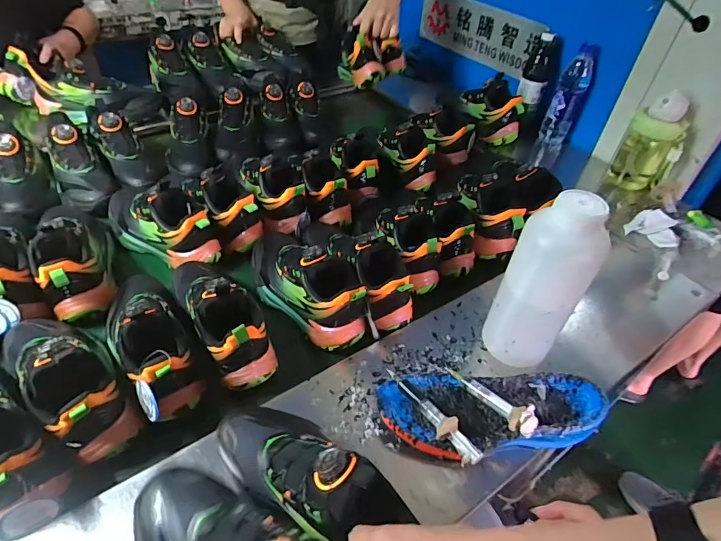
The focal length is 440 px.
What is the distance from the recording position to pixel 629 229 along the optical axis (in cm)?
86.7

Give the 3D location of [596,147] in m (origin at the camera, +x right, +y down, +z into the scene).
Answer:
(0.566, -0.296, 1.050)

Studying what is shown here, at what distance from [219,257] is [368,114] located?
76.8 cm

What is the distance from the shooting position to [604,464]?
1234mm

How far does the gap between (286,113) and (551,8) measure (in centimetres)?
65.7

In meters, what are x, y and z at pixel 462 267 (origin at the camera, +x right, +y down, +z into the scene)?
(0.176, -0.005, 0.752)

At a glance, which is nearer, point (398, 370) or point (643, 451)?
point (398, 370)

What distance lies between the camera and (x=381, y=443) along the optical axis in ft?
1.707

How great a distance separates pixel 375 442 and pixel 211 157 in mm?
690

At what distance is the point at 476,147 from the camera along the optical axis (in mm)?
1072

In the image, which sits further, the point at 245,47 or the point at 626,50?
the point at 245,47

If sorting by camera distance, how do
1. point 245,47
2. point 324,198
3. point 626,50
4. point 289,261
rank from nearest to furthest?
1. point 289,261
2. point 324,198
3. point 626,50
4. point 245,47

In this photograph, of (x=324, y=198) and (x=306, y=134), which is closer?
(x=324, y=198)

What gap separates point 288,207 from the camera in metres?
0.766

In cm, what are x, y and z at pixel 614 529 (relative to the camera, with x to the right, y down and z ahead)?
(14.8, 15.1, 25.5)

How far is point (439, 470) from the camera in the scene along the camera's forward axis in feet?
1.690

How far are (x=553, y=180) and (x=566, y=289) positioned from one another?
0.374 metres

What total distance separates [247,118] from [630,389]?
1394 millimetres

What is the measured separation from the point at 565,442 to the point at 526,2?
3.324ft

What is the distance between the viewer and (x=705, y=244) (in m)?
0.834

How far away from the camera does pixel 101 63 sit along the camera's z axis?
143.8cm

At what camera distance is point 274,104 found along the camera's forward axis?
1.049 metres

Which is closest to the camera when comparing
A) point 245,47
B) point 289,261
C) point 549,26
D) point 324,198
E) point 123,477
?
point 123,477
